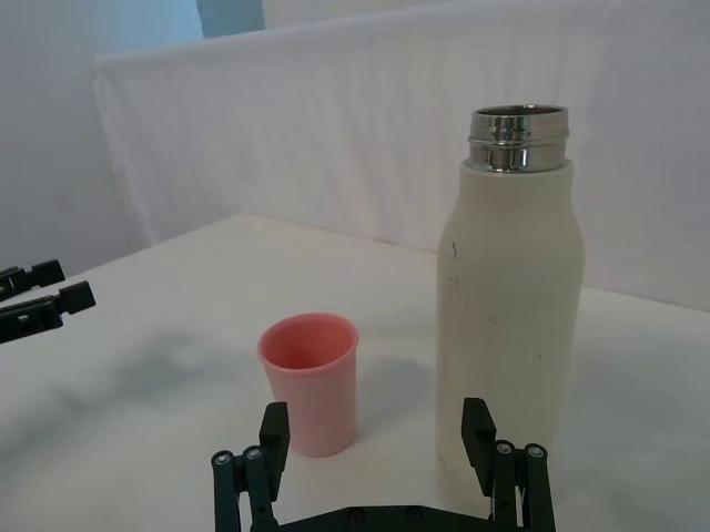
Find the thermos. Give the pixel, then the depth in millimetres. Answer: (508, 321), 198 mm
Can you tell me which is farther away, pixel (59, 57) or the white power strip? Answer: I don't see any white power strip in this image.
